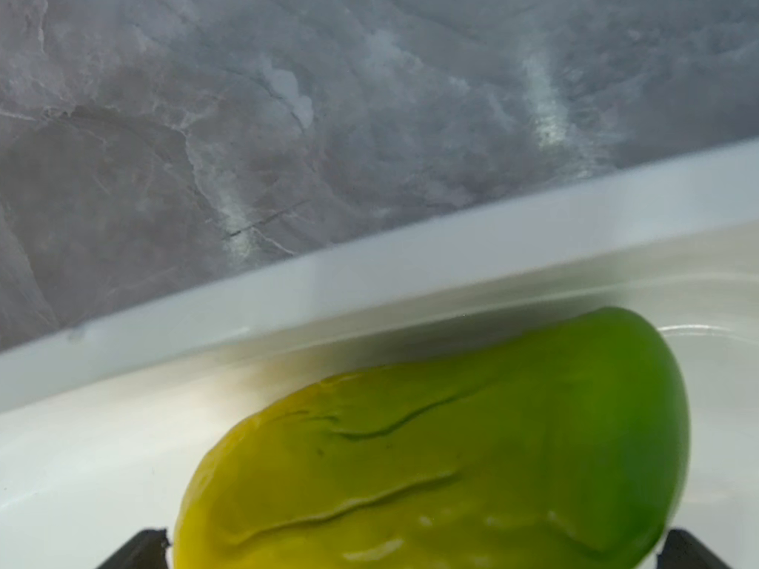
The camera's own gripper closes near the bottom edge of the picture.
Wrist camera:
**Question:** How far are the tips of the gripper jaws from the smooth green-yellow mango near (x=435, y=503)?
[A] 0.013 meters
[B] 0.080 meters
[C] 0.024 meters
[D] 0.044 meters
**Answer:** [A]

